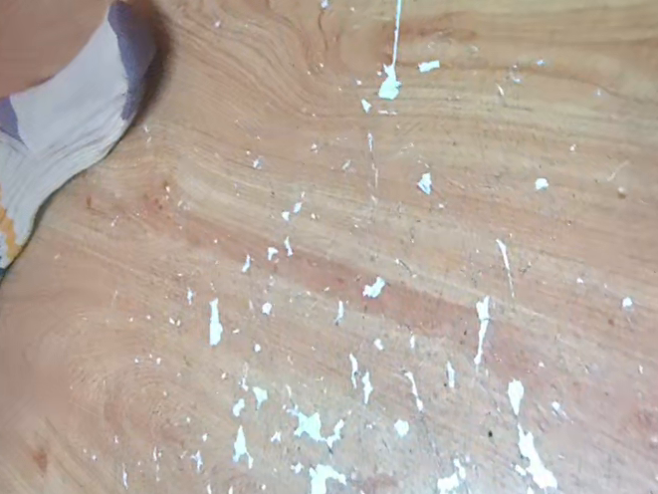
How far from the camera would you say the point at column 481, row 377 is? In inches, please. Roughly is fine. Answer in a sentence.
The range from the camera to the point at column 481, row 377 is 9 in.
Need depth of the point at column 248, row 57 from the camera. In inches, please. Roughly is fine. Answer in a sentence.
The range from the camera to the point at column 248, row 57 is 13 in.
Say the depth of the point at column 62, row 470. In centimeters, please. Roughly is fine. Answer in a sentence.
The z-distance from the camera to the point at column 62, row 470 is 44 cm.
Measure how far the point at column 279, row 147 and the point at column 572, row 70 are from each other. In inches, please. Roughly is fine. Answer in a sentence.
The actual distance between the point at column 279, row 147 and the point at column 572, row 70 is close to 6 in.
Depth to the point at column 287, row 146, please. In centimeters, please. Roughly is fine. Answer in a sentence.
The point at column 287, row 146 is at a depth of 32 cm.
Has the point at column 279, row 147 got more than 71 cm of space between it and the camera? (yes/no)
no
